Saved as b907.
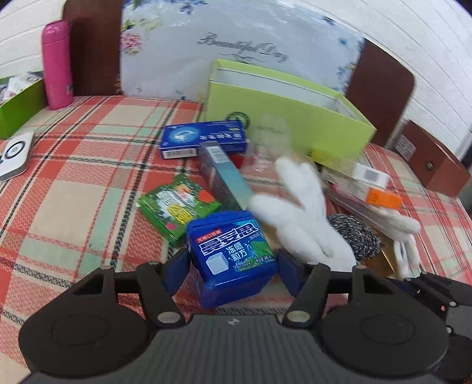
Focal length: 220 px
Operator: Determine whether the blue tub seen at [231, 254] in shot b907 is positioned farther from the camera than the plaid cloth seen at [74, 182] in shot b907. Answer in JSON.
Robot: {"estimate": false}
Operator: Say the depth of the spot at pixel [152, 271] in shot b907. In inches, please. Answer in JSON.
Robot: {"estimate_in": 3.6}
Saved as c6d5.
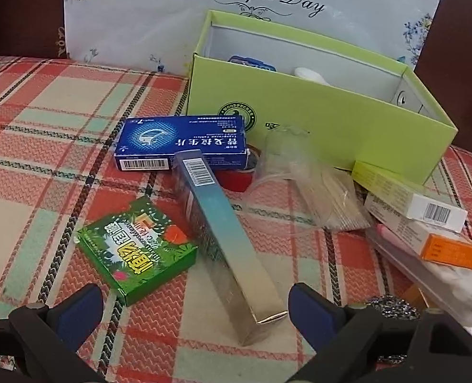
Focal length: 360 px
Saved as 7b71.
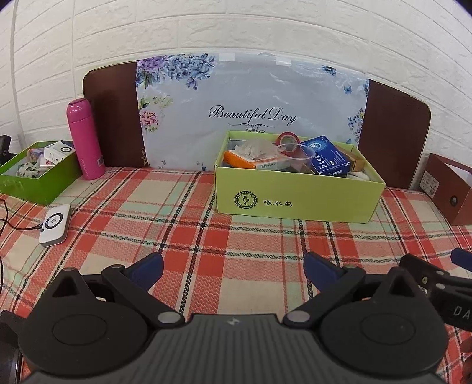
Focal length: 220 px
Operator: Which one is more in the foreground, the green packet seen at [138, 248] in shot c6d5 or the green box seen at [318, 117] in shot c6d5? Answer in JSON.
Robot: {"estimate": "green packet"}
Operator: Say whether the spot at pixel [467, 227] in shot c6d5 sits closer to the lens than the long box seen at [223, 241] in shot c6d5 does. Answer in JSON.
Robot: {"estimate": false}
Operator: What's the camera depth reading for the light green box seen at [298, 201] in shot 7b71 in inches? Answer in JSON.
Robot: {"estimate_in": 13.1}
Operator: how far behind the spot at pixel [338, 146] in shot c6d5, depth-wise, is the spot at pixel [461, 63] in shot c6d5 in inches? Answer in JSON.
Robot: {"estimate_in": 3.1}
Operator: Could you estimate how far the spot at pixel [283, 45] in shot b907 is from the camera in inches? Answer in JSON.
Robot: {"estimate_in": 13.4}
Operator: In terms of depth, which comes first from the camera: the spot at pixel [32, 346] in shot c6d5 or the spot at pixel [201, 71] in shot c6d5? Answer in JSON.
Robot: {"estimate": "spot at pixel [32, 346] in shot c6d5"}
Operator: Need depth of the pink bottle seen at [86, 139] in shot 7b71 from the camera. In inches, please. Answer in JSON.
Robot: {"estimate_in": 15.9}
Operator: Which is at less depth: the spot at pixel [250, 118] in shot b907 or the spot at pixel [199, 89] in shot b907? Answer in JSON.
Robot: {"estimate": "spot at pixel [250, 118] in shot b907"}
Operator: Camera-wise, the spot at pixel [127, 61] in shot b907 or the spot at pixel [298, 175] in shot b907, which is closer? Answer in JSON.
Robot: {"estimate": "spot at pixel [298, 175] in shot b907"}
